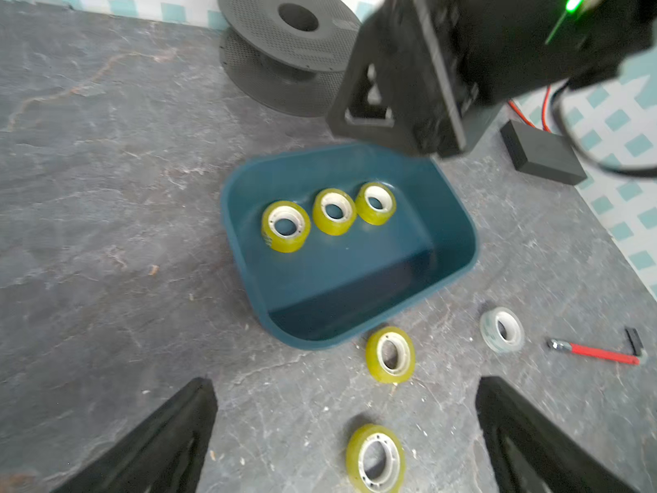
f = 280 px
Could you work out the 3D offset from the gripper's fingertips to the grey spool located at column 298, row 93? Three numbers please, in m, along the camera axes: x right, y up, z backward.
-0.061, 0.244, -0.299

